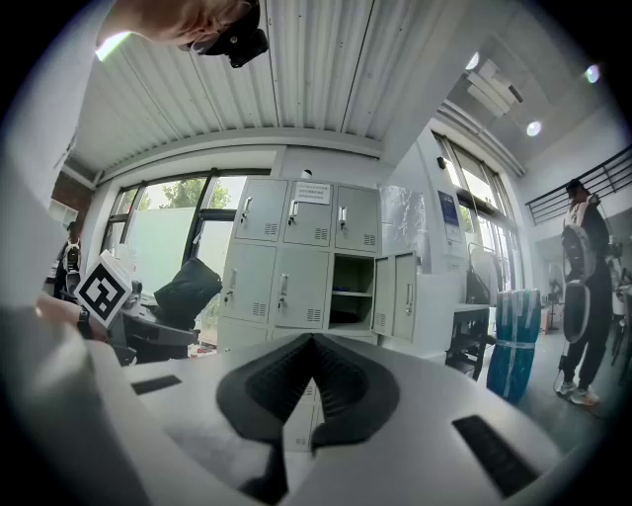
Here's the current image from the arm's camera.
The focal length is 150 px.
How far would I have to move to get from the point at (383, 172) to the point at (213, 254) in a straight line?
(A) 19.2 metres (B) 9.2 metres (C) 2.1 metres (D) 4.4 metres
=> (C) 2.1 metres
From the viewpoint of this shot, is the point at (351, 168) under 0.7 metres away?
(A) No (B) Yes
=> (A) No
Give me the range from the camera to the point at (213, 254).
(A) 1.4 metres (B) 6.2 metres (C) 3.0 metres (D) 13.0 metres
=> (A) 1.4 metres
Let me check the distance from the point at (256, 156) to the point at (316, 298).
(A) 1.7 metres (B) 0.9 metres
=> (A) 1.7 metres
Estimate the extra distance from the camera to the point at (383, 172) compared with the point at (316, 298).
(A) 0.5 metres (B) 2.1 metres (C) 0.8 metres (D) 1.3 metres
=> (C) 0.8 metres
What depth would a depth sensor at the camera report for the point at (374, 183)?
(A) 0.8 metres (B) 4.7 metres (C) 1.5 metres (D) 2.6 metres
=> (C) 1.5 metres
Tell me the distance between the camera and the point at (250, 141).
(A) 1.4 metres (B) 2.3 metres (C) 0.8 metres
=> (A) 1.4 metres
